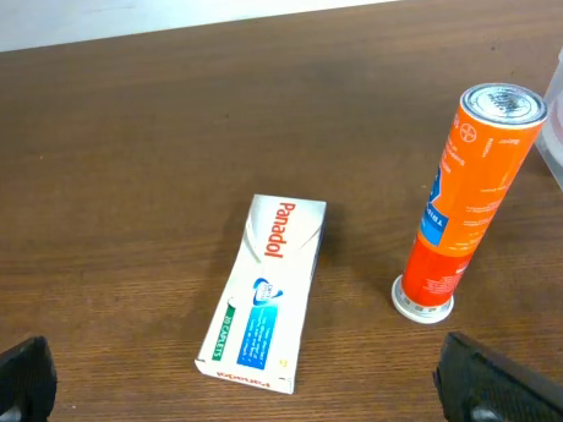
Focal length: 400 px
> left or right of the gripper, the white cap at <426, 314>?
right
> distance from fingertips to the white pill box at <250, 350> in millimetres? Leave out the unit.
113
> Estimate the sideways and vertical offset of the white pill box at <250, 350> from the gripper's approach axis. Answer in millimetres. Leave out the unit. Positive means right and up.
(1, -79)
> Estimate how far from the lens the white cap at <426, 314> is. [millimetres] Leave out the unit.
227
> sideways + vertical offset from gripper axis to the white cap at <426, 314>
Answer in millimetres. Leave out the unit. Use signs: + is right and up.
(102, -78)
